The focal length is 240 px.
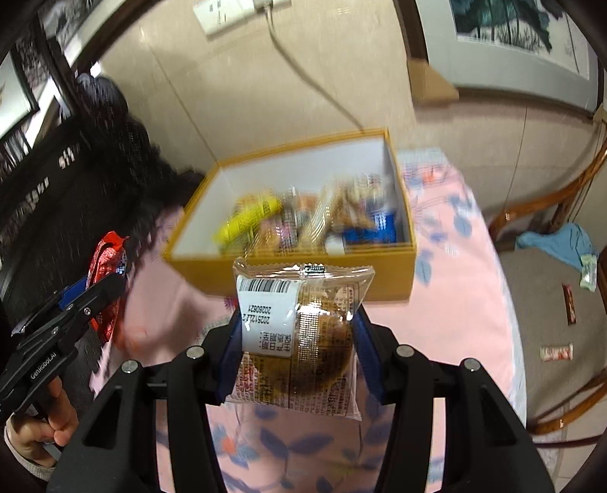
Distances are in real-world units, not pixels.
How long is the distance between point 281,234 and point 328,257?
0.536 feet

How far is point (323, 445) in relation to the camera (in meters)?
0.20

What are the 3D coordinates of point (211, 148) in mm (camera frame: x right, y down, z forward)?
(-223, -237, 506)

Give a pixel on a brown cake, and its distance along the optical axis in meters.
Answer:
(304,337), 0.099 meters

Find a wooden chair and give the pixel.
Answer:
(554,218)

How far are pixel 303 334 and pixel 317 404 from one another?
0.127 feet

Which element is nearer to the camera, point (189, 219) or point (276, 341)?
point (276, 341)

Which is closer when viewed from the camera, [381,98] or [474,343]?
[474,343]

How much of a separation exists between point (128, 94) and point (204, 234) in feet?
1.41

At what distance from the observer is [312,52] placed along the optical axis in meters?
0.32

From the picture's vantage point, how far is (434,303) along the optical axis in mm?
261

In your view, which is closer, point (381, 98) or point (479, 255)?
point (479, 255)

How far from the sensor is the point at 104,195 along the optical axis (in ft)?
1.32

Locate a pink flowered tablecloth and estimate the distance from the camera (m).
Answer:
[458, 322], 0.234 m

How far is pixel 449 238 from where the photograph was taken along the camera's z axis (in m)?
0.30

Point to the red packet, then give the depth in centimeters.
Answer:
[106,264], 12.2 centimeters

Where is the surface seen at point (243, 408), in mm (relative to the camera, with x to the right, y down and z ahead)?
(-78, 211, 248)

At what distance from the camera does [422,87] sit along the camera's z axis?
1.023 feet

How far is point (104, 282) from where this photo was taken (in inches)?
4.65

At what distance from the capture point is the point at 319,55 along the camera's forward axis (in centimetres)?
32.7

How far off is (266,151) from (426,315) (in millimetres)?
357

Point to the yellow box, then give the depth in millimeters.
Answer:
(384,278), 230 millimeters
